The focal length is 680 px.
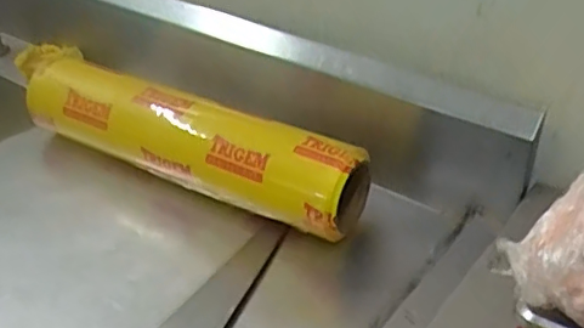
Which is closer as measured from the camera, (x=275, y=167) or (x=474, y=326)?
(x=474, y=326)

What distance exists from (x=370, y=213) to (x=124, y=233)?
28.1 centimetres

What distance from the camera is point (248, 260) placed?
2.412 ft

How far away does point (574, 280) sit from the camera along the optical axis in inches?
15.57

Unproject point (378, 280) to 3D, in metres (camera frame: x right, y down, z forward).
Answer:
(0.090, 0.121, 0.714)

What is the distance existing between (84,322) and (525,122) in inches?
19.01

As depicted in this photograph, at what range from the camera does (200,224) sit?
2.614 feet

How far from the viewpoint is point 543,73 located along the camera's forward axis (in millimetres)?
756

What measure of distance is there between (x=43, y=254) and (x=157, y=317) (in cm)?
16.1

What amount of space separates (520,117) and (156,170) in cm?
42.2

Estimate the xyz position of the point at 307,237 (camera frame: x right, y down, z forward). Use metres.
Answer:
(0.018, 0.082, 0.764)

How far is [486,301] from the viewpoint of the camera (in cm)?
57.4

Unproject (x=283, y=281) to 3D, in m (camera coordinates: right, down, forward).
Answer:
(-0.009, 0.122, 0.711)

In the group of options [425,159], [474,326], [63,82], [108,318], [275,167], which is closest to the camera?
[474,326]

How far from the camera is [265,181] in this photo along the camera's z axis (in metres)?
0.75

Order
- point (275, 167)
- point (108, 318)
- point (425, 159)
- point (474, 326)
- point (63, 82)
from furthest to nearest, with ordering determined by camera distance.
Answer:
point (63, 82), point (425, 159), point (275, 167), point (108, 318), point (474, 326)

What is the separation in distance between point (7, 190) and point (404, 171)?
0.47 m

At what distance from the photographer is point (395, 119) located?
0.85 m

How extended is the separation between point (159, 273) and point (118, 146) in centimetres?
18.3

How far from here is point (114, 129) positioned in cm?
82.7

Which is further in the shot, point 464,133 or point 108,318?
point 464,133

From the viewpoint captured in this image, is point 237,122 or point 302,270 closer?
point 302,270

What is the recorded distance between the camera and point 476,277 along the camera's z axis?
0.62m
